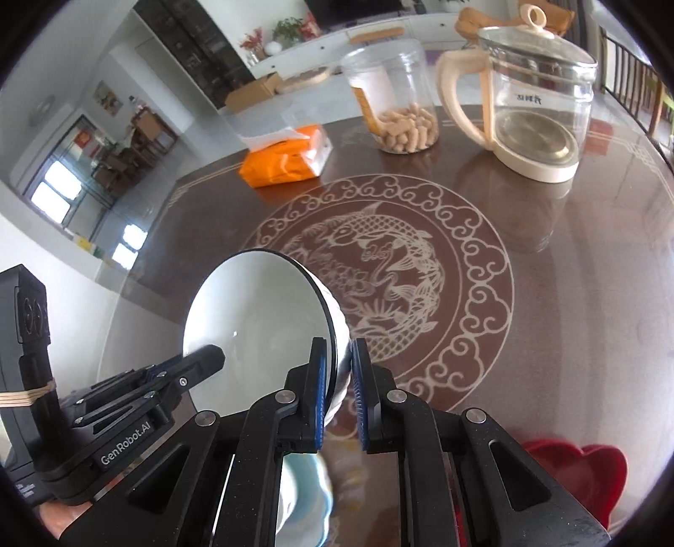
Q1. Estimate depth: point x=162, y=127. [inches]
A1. 118.9 in

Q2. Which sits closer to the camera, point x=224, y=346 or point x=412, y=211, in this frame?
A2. point x=224, y=346

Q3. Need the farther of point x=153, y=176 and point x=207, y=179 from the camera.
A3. point x=153, y=176

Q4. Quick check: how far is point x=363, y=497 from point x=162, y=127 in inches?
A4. 188.8 in

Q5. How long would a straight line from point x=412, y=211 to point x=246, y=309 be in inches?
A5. 8.8 in

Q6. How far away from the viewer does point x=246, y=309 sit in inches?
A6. 6.4 in

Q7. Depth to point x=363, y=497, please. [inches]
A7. 6.9 in

